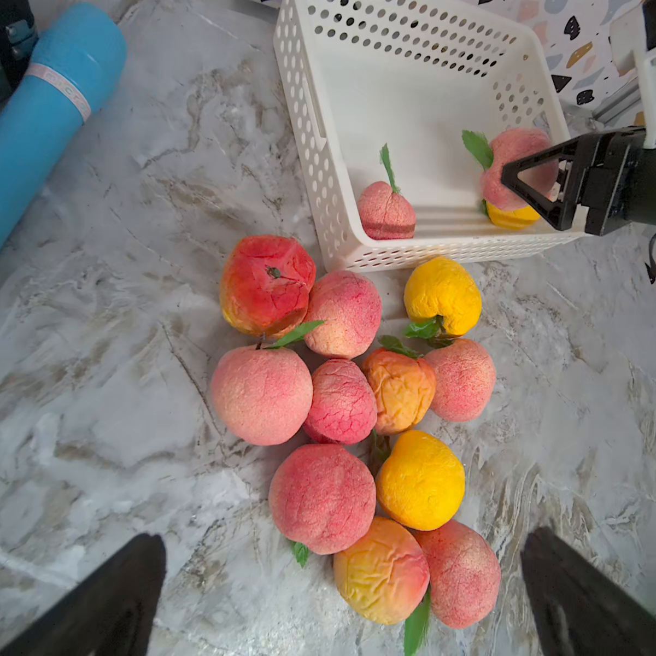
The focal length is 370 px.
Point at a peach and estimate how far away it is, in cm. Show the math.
Location: (380, 570)
Opposite edges: (349, 605), (417, 542)
Size in pixels = sqrt((417 - 349)^2 + (605 - 542)^2) = 93 px
Real size: about 6.1 cm
Depth = focal length * real size / size in pixels = 370 * 6.1 / 93 = 24.3 cm
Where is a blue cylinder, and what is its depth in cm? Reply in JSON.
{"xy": [70, 80], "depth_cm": 24.1}
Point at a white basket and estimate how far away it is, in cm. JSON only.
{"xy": [402, 74], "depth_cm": 44.2}
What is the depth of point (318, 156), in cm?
31.6
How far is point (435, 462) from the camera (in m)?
0.28
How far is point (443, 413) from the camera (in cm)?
33.1
